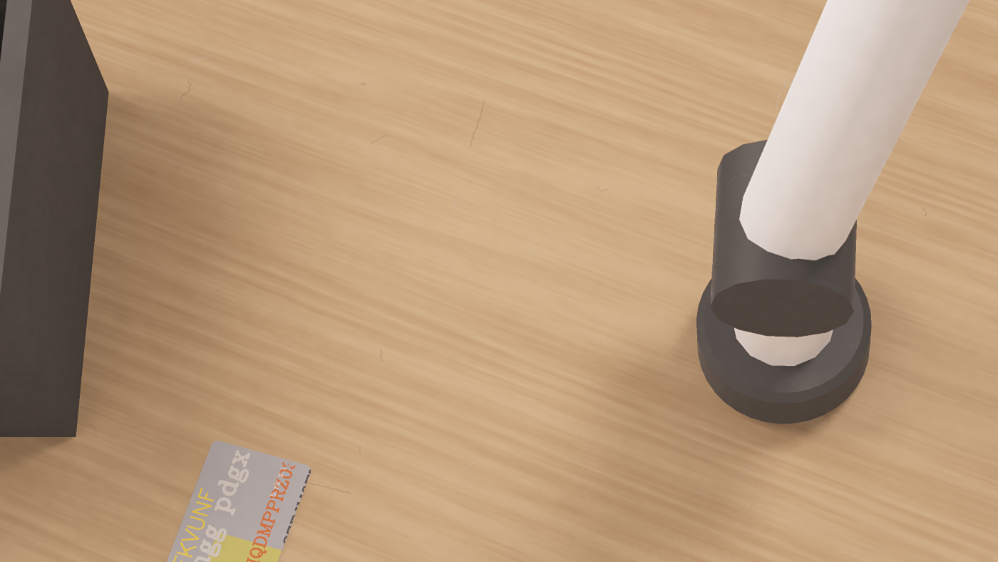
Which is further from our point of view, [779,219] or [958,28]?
[958,28]

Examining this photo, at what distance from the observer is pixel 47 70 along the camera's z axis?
1.483 meters

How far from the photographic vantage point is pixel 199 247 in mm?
1580

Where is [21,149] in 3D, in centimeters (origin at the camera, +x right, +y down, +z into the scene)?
(-22.7, -6.2, 143.1)

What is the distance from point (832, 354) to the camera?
4.883ft

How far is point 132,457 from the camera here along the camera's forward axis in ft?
5.032

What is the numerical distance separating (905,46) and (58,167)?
0.497 metres

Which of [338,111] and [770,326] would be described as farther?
[338,111]

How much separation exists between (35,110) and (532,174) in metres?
0.273

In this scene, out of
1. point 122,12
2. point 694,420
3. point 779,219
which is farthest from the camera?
point 122,12

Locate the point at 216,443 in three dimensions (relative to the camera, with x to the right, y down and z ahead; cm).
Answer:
(-14.4, 8.3, 153.2)

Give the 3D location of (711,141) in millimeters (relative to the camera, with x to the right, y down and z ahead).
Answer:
(112, -73, 1582)

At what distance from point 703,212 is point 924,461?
177mm

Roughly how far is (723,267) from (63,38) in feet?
1.201

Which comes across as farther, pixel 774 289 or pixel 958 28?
pixel 958 28

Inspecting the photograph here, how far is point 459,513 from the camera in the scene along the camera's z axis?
4.944 feet

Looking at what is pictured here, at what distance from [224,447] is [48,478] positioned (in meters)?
0.091

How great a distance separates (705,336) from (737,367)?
0.92 inches

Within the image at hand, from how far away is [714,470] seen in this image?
1505 mm

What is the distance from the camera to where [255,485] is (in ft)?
4.990

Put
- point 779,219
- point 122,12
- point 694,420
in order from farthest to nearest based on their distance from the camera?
1. point 122,12
2. point 694,420
3. point 779,219

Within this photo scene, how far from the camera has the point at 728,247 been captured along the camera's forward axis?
139.2cm

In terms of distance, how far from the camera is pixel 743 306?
1.400m
